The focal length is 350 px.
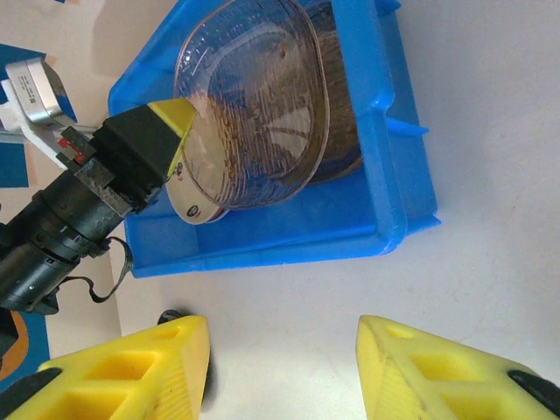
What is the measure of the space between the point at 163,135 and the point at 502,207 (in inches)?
9.53

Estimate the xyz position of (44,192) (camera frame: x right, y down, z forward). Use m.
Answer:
(-0.163, -0.012, 0.237)

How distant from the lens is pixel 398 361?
0.218 ft

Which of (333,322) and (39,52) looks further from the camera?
(39,52)

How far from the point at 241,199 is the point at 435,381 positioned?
22.4 cm

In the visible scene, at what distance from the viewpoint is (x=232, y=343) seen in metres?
0.45

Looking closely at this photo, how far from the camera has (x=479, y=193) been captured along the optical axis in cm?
23.0

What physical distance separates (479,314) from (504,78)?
15.7 centimetres

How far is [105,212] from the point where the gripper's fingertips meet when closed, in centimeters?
19.4

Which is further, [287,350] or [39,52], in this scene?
[39,52]

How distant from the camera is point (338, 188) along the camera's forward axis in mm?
306

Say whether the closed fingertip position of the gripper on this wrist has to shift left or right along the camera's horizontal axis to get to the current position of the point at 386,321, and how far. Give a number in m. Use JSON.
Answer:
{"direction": "right", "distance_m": 0.026}

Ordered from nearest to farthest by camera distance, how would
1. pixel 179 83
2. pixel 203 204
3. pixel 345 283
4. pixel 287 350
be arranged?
pixel 179 83 → pixel 345 283 → pixel 287 350 → pixel 203 204

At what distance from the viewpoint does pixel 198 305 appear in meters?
0.51

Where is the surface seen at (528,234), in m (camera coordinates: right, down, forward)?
(0.156, 0.015, 0.212)

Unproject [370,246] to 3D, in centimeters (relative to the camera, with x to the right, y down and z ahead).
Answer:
(4.9, 1.9, 18.3)

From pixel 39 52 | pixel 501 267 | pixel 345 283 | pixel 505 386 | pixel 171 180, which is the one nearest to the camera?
pixel 505 386

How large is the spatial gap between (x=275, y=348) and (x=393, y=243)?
26.3 centimetres

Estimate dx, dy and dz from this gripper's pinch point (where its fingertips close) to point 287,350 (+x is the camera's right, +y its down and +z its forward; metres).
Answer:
(0.009, 0.120, 0.281)

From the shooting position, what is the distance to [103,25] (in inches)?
20.09

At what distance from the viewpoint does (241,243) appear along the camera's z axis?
1.351 ft

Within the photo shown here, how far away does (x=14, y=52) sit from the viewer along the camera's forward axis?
0.53 metres

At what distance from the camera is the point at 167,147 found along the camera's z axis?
26.1 centimetres

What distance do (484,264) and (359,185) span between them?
10.9 cm

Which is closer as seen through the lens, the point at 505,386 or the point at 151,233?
the point at 505,386

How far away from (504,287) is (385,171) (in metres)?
0.13

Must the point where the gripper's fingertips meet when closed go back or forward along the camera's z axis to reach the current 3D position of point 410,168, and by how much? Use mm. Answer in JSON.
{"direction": "forward", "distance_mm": 130}
